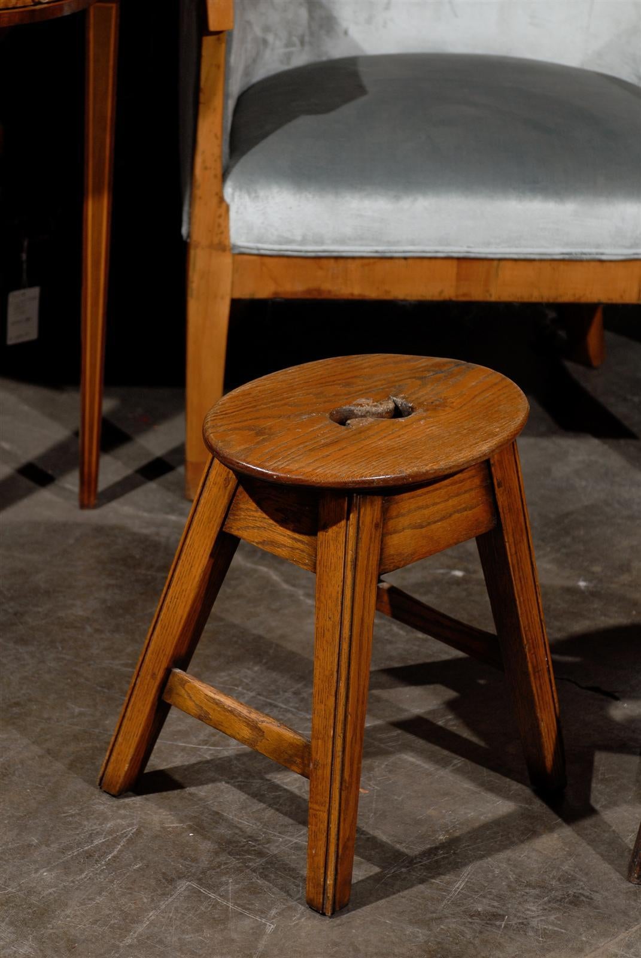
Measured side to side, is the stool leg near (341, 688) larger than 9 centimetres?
no
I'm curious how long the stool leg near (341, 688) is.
approximately 37.3 centimetres
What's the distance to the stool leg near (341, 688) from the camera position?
approximately 171.4 centimetres
